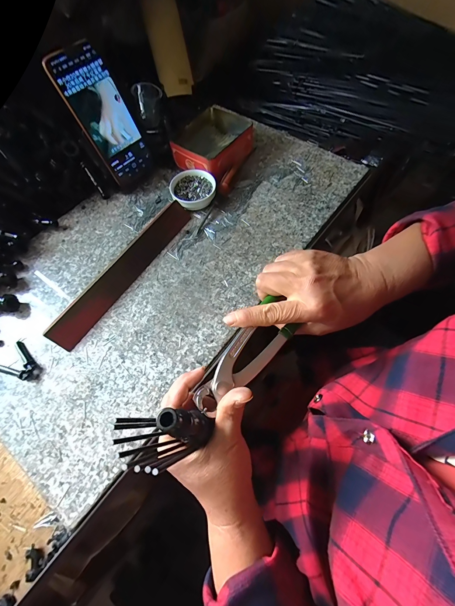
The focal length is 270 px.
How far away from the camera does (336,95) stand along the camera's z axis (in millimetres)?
512

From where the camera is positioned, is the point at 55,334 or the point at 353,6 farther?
the point at 353,6

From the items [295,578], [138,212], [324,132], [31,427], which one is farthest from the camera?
[324,132]

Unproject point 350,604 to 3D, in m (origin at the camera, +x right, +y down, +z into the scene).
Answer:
(0.075, 0.184, 0.163)

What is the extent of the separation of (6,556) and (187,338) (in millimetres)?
283

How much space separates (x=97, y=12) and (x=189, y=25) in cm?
18.8

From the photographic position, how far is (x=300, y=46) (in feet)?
1.855

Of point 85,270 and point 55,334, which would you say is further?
point 85,270

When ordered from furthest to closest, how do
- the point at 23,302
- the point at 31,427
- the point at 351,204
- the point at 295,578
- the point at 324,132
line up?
the point at 351,204 > the point at 324,132 > the point at 23,302 > the point at 31,427 > the point at 295,578

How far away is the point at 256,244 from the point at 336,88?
1.252 ft

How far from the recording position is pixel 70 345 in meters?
0.342

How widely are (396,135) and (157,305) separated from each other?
485mm

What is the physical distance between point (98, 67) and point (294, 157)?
0.328m

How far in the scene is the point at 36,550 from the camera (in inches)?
10.67

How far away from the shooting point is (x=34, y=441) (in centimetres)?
29.7

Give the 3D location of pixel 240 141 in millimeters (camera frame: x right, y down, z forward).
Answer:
(22, -283, 471)

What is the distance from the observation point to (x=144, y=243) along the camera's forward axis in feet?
1.309

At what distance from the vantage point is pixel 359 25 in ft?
1.738

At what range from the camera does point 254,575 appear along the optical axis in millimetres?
202

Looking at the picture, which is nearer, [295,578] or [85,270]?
[295,578]

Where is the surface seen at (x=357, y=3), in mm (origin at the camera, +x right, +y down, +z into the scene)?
(261, -604, 541)

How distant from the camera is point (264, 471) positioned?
40.1cm

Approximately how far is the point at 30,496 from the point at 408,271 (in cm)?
46.1
